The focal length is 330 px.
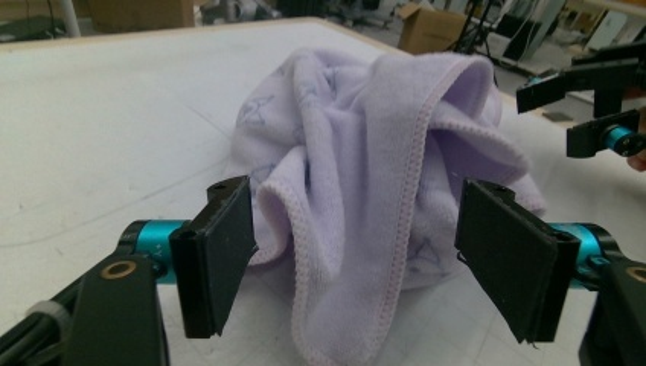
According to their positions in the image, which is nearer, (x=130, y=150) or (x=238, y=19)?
(x=130, y=150)

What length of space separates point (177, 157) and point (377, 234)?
0.483 feet

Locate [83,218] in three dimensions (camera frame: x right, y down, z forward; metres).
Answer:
(-0.120, 0.018, 0.163)

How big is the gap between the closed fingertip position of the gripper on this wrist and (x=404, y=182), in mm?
21

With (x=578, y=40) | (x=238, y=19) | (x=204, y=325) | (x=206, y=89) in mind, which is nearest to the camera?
(x=204, y=325)

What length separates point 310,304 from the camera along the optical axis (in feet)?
0.387

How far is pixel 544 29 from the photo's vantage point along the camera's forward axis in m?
2.892

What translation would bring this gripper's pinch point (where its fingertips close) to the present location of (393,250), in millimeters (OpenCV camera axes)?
(15, 16, 3)

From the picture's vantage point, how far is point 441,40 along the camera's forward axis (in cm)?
256.8

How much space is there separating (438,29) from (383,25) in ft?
3.231

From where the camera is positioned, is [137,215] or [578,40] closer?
[137,215]

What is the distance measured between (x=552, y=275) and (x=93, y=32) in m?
2.443

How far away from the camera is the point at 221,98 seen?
0.286 m

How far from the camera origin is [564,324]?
0.169 meters

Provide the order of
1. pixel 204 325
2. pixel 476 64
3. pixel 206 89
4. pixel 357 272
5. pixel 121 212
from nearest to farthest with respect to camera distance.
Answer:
pixel 204 325, pixel 357 272, pixel 476 64, pixel 121 212, pixel 206 89

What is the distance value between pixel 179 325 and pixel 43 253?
0.072m

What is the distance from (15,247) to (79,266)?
30 millimetres

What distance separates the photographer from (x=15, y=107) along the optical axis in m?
0.223

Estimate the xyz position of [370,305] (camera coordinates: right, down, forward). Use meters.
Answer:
(0.018, 0.045, 0.122)

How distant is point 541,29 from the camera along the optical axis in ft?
9.486

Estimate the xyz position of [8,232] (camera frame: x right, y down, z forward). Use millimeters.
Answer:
(-144, 23, 151)

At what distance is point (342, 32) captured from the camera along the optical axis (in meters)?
0.532

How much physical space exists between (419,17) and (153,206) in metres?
2.733

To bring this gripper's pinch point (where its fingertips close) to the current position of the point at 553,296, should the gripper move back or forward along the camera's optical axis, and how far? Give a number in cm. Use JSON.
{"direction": "back", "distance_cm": 4.8}

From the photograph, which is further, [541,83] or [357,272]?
[541,83]

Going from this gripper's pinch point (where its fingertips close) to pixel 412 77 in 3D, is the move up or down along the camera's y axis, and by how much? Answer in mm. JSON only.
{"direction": "up", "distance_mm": 52}

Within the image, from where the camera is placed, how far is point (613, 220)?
0.827 ft
